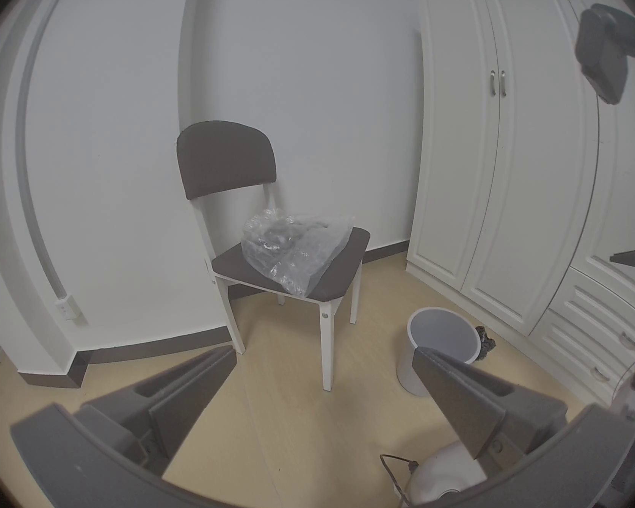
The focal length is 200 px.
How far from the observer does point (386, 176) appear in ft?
3.606

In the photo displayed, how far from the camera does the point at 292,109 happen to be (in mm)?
750

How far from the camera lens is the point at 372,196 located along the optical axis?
1.116 meters

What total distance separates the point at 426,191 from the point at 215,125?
990 mm

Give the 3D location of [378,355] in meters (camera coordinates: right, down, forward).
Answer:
(0.235, 0.394, 0.689)

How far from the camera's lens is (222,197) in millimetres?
789

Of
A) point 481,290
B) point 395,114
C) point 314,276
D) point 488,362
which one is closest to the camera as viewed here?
point 314,276

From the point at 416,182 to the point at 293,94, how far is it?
0.968 metres

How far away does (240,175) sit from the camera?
1.814 ft

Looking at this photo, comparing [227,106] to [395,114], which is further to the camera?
[395,114]

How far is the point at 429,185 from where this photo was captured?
898 mm

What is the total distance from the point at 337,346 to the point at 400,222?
3.152ft

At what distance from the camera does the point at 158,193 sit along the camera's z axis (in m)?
0.459

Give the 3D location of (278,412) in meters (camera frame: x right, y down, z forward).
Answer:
(-0.124, 0.499, 0.507)

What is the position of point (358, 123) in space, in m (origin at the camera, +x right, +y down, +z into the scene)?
(0.213, -0.683, 0.890)

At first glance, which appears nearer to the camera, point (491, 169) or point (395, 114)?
point (491, 169)

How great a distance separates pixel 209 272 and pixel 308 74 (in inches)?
36.56

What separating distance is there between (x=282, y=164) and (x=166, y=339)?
0.894 m

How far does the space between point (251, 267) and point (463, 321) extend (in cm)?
65.1

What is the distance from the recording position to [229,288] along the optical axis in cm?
97.1

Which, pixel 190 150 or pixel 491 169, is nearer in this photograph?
pixel 190 150

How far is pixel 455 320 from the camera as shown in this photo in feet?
1.766

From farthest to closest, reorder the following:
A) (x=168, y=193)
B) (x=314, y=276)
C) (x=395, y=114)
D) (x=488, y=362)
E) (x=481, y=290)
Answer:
(x=395, y=114) → (x=481, y=290) → (x=488, y=362) → (x=168, y=193) → (x=314, y=276)
